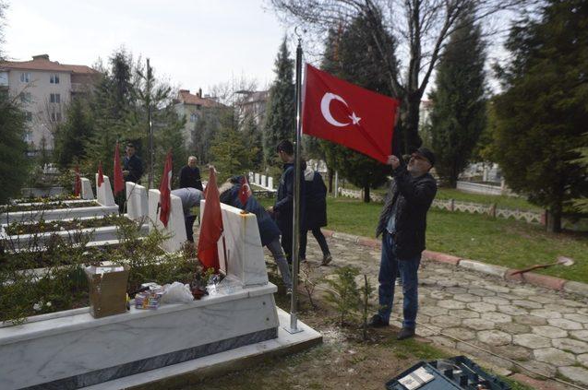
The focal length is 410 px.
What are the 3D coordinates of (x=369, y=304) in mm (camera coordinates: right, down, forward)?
(760, 1102, 4087)

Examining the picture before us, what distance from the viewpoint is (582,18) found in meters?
9.01

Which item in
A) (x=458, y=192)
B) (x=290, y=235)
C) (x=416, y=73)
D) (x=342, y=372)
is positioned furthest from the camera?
(x=458, y=192)

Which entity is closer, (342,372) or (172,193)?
(342,372)

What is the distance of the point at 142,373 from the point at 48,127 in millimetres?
38150

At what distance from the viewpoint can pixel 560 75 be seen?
353 inches

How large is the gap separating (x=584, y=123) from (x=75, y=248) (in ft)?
33.8

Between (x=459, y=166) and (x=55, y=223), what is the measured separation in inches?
1085

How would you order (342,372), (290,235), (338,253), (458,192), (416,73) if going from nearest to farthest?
(342,372) < (290,235) < (338,253) < (416,73) < (458,192)

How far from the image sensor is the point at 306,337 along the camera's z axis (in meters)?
3.99

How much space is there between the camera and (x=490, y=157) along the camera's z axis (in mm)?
11294

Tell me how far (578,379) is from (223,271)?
135 inches

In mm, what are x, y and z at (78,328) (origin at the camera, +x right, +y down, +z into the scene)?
(-1631, 1015, 3086)

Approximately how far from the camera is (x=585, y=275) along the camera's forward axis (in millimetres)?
6247

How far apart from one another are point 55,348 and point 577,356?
182 inches

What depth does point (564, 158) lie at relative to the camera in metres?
9.24

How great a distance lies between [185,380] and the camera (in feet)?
10.9

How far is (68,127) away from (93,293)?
74.0 ft

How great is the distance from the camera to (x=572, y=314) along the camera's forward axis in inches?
197

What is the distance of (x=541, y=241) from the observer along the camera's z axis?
361 inches

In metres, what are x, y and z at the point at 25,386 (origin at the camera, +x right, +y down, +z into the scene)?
(-1.93, 1.38, 2.92)

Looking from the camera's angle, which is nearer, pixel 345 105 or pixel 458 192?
pixel 345 105
